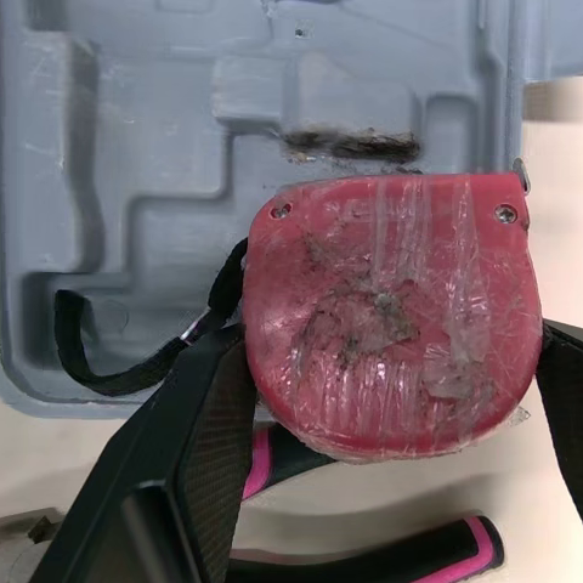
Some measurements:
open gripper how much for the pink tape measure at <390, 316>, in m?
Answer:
0.054 metres.
